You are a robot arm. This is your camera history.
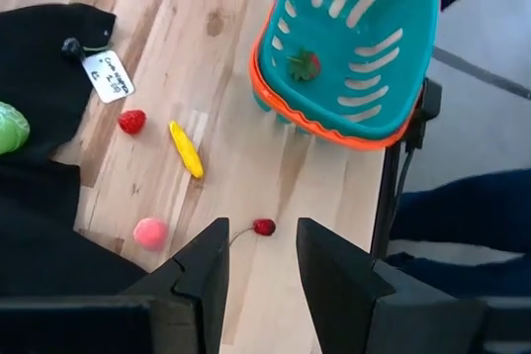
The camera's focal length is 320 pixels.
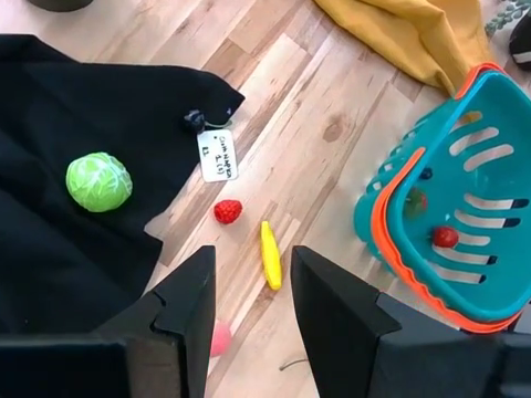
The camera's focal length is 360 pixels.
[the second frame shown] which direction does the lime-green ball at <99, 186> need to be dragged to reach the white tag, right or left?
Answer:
right
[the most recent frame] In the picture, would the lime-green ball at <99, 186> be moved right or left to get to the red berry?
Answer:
right
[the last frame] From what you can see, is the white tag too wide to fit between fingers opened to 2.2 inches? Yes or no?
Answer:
No.
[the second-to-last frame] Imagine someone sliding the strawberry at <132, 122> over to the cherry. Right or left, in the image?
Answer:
right
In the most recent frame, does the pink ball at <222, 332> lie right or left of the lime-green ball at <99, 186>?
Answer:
right
